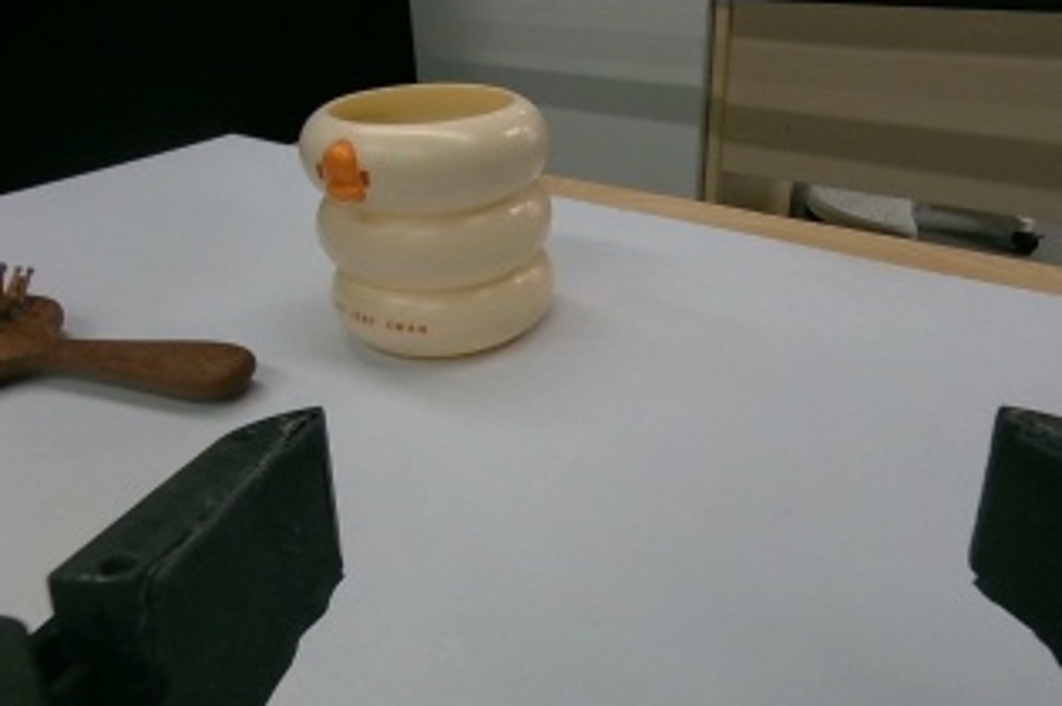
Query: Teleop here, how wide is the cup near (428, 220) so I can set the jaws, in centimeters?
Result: Roughly 9.4 cm.
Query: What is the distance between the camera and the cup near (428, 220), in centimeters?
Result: Roughly 28.5 cm.
